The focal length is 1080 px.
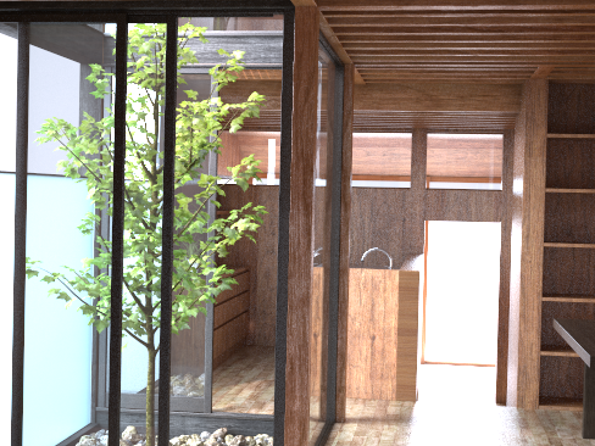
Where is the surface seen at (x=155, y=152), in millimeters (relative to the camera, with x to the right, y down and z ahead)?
(-664, -327, 5020)

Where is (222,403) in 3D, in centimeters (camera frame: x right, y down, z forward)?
(-52, 125, 744)

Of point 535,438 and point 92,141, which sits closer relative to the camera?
point 92,141

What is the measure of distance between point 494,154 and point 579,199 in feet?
7.47

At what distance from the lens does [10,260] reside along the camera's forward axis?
5071 mm

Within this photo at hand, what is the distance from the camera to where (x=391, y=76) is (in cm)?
765

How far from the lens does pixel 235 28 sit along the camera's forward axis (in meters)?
7.01

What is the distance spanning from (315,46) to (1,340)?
2.02m

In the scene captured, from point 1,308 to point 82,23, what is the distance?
1.40 metres

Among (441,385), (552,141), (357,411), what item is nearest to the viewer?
(357,411)

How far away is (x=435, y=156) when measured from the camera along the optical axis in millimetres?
10211

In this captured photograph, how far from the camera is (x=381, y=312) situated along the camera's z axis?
776 centimetres

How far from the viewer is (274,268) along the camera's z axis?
1037 centimetres

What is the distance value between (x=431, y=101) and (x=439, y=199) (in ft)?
7.20

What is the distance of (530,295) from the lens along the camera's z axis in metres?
7.60

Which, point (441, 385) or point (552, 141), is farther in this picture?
point (441, 385)

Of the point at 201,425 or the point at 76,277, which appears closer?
the point at 76,277

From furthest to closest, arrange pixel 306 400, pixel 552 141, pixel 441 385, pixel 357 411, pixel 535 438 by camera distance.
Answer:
pixel 441 385
pixel 552 141
pixel 357 411
pixel 535 438
pixel 306 400

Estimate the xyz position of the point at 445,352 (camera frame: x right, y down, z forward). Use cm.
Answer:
(168, 148, 1238)

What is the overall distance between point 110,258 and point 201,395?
231 centimetres

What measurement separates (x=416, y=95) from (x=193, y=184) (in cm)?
201

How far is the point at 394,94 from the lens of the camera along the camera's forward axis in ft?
26.7

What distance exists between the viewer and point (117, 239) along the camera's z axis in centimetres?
498
